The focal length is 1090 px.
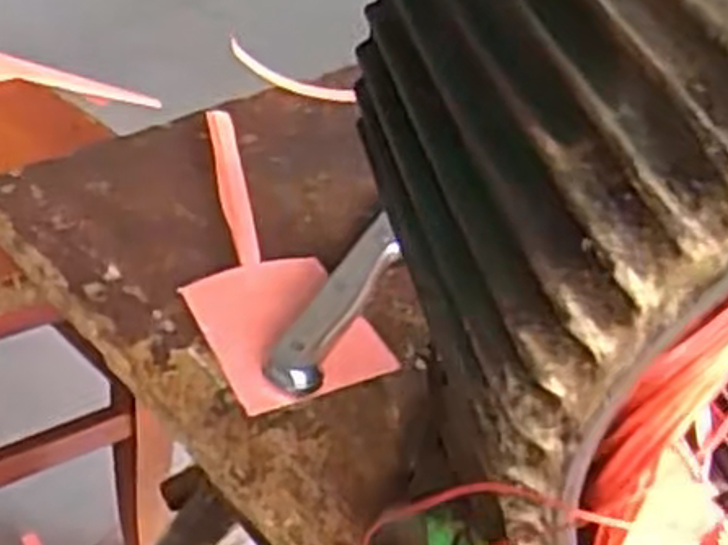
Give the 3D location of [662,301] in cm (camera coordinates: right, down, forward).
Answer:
(5.8, 0.6, 21.6)

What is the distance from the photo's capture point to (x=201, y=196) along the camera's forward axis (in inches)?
21.73

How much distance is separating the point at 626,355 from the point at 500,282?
0.146 feet

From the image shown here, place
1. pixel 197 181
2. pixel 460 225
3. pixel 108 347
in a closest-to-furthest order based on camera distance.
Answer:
1. pixel 460 225
2. pixel 108 347
3. pixel 197 181

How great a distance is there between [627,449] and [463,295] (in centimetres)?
6.1

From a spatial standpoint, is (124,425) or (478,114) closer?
(478,114)

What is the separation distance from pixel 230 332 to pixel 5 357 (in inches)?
35.94

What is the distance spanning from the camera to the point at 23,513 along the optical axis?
3.582 ft

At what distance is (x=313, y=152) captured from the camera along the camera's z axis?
1.945ft

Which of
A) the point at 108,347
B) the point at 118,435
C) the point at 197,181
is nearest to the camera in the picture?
the point at 108,347

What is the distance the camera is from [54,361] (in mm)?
1305

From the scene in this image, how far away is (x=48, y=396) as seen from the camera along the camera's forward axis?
50.84 inches

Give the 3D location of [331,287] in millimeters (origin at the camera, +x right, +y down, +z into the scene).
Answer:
(-14, 6, 478)

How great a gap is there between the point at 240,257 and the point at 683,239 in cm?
31.7

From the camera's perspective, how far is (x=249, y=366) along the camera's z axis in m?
0.45

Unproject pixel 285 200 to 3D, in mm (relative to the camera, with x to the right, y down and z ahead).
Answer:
(-39, -36, 551)

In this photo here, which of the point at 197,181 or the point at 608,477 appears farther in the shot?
the point at 197,181

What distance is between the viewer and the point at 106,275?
0.49 m

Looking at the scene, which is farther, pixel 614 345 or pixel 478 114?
pixel 478 114

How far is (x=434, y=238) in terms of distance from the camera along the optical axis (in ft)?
0.98

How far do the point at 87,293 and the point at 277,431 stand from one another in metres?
0.12

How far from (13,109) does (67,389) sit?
43.4 cm

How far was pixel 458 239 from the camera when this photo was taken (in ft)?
0.94
